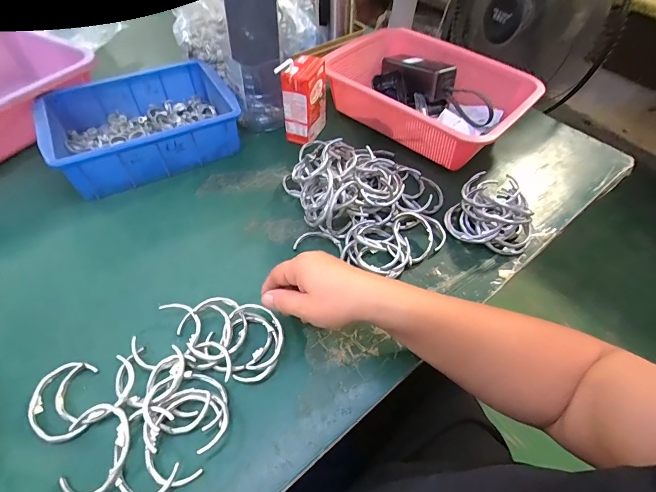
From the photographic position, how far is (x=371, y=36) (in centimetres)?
61.1

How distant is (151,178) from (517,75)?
0.559 meters

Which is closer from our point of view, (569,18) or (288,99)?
(288,99)

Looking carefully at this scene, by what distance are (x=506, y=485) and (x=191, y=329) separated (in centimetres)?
29.3

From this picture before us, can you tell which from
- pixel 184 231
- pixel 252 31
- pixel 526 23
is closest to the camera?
pixel 184 231

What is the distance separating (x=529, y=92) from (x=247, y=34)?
41.8cm

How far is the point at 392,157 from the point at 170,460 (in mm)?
465

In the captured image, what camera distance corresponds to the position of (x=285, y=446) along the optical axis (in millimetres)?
304

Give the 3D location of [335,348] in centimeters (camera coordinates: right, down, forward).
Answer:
(0.7, 10.4, 35.8)

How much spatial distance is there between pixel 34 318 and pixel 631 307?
1.624 meters

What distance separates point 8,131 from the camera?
466 mm

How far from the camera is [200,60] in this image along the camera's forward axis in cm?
56.8

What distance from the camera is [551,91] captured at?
2.268 ft

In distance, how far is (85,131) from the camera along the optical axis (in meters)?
0.541

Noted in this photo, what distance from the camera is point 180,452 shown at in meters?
0.297

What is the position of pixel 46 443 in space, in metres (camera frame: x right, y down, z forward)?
(-0.234, 0.164, 0.294)

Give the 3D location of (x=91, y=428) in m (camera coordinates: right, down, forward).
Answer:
(-0.205, 0.158, 0.307)

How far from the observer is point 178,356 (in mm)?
327

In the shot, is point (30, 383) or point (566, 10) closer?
point (30, 383)

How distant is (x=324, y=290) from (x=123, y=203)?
1.064 feet

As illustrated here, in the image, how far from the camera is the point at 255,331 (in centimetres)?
36.4

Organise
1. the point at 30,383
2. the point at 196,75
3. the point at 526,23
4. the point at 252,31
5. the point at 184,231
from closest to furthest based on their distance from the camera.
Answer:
the point at 30,383 < the point at 184,231 < the point at 252,31 < the point at 196,75 < the point at 526,23

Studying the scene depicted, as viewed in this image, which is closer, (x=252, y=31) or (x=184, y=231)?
(x=184, y=231)
